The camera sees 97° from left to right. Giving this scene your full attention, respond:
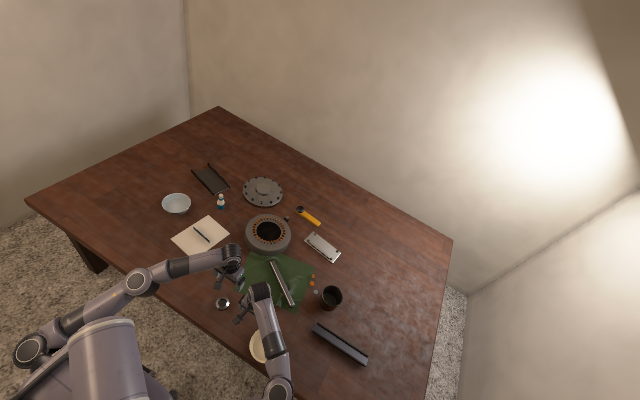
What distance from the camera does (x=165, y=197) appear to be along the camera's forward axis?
1595 mm

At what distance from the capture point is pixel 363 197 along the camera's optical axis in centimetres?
210.5

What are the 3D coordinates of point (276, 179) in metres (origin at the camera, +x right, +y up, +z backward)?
(-0.305, 0.144, -1.979)

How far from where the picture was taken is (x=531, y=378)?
1.59m

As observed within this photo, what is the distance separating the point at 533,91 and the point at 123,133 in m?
3.00

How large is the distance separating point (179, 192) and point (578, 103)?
2.29 meters

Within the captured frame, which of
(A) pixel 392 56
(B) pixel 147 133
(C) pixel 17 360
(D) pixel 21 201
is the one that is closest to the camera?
(C) pixel 17 360

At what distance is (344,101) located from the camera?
2.13 metres

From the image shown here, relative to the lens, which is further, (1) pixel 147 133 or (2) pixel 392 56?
(1) pixel 147 133

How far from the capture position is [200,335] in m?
1.89

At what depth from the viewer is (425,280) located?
1754 mm

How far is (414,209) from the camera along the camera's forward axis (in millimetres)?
2407

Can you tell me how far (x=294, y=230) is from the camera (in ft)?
5.68

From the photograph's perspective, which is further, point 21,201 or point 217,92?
point 217,92

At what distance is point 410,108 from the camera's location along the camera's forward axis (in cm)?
194.5

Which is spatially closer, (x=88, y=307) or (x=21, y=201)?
(x=88, y=307)

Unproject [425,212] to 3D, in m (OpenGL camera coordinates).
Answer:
(0.886, -0.105, -2.374)

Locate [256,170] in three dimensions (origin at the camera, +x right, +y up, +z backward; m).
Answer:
(-0.446, 0.207, -1.983)

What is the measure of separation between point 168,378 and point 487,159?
2448mm

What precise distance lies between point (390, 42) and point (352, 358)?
1803mm

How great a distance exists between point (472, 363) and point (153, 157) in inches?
105.74

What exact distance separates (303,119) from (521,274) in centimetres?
210.8

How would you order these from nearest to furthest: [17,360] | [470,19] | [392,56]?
[17,360], [470,19], [392,56]
